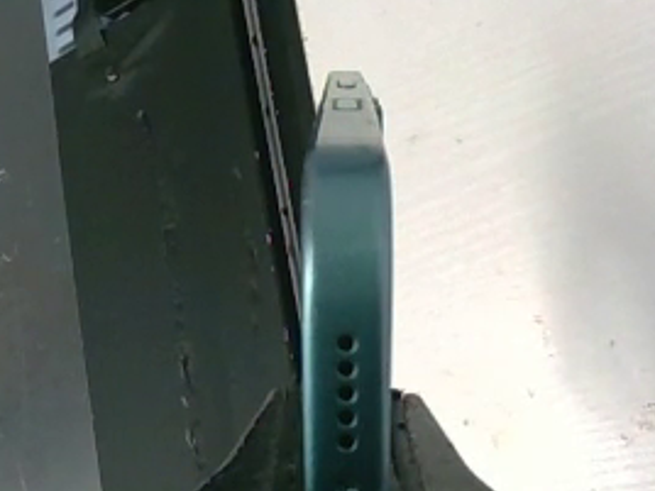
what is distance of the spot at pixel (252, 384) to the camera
The spot at pixel (252, 384) lies at roughly 425 mm from the camera.
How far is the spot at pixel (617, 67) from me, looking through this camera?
The distance from the camera to the spot at pixel (617, 67) is 344 mm.
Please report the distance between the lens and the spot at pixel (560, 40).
In this image, the depth of the spot at pixel (560, 40) is roughly 358 mm.
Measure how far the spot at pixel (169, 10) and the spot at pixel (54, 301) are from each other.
Between the spot at pixel (169, 10) and the spot at pixel (54, 301), the distance is 162 mm.
